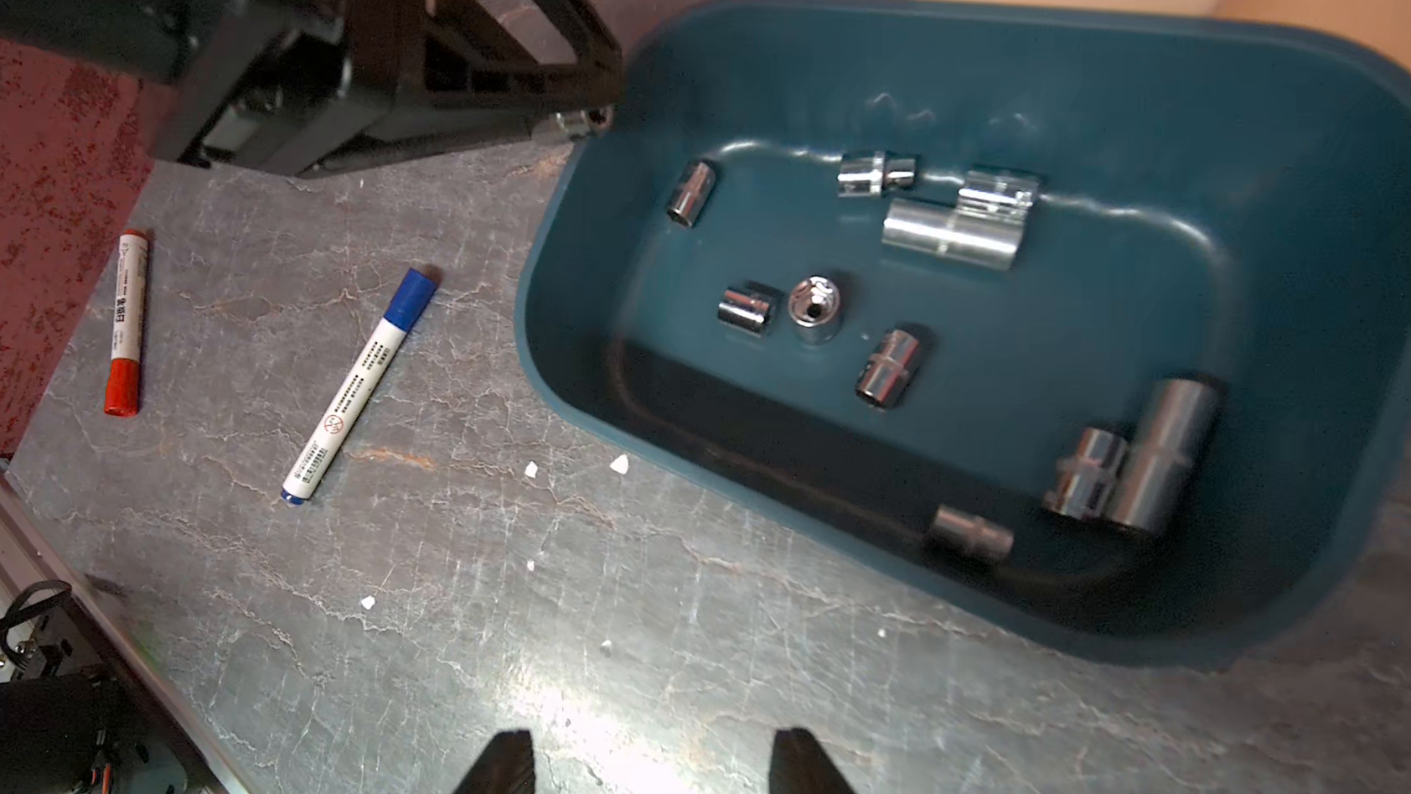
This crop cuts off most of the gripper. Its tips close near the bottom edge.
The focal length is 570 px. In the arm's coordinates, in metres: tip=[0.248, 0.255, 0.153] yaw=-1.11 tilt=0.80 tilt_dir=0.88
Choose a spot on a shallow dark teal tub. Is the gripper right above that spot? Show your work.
Shallow dark teal tub: pixel (1242, 246)
Going straight down, the gripper lands at: (783, 673)
Offset right in the picture ≈ 0.159 m
Offset up in the picture ≈ 0.133 m
Picture right, in the arm's axes = (cos(yaw), sin(yaw)) = (cos(-1.11), sin(-1.11)) = (0.445, -0.896)
Picture up, in the arm's axes = (-sin(yaw), cos(yaw)) = (0.896, 0.445)
Move = offset right · picture right + offset up · picture up = 0.159 · (0.445, -0.896) + 0.133 · (0.896, 0.445) = (0.190, -0.083) m
Target = tip + move = (0.248, 0.255) + (0.190, -0.083) = (0.438, 0.172) m
Distance to move = √(0.190² + (-0.083)²) = 0.207 m
Lined up (within 0.02 m)? 0.207 ≥ 0.02, so no
